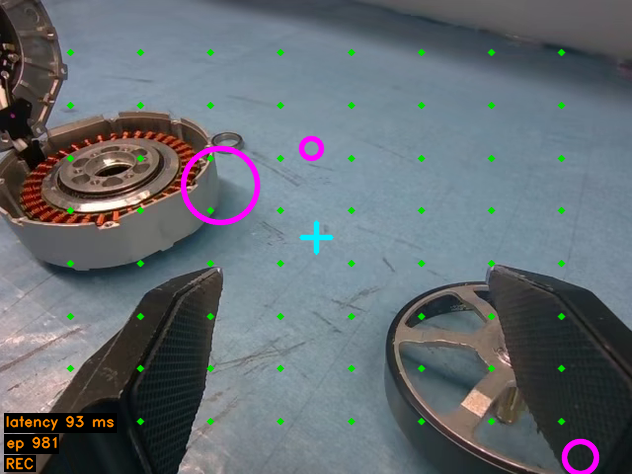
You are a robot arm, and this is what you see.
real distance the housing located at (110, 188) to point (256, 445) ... 0.13 m
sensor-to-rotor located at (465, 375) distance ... 0.15 m
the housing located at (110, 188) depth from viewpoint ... 0.18 m
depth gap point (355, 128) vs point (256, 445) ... 0.15 m
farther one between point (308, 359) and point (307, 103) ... Point (307, 103)
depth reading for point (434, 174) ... 0.24 m
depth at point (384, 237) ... 0.20 m
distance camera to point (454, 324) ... 0.16 m
